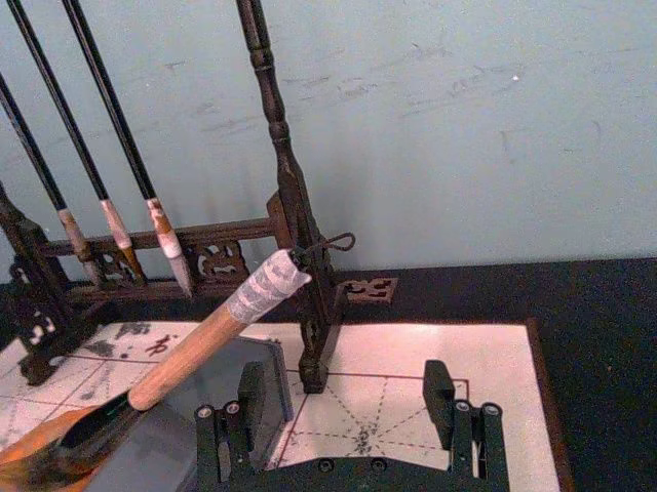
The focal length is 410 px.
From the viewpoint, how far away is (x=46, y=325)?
14.01 inches

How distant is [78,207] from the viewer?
1.564 feet

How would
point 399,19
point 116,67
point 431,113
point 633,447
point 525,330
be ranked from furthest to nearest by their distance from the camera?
point 116,67
point 431,113
point 399,19
point 525,330
point 633,447

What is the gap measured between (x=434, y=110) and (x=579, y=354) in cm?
20.3

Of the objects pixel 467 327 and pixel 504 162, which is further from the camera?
pixel 504 162

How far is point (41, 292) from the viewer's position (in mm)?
348

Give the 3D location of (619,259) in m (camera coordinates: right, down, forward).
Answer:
(0.237, 0.011, 0.323)

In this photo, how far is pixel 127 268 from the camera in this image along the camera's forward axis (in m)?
0.329

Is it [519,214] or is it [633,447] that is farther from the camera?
[519,214]

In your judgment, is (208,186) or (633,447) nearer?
(633,447)

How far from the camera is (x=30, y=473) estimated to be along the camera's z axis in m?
0.222

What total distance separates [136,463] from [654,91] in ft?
1.251

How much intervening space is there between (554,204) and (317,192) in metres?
0.203

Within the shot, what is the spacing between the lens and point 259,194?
1.324 feet

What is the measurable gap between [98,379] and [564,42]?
1.439ft

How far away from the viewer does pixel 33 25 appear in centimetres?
38.0

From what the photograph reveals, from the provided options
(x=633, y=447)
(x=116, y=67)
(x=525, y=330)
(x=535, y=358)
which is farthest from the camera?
(x=116, y=67)

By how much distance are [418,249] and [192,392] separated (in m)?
0.246

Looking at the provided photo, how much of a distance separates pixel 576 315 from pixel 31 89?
0.545 metres

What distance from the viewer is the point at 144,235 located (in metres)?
0.304

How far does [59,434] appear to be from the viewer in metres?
0.261

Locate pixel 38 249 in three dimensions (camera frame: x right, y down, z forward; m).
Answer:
(-0.242, 0.003, 0.337)

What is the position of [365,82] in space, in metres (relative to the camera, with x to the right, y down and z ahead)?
(0.032, -0.132, 0.324)
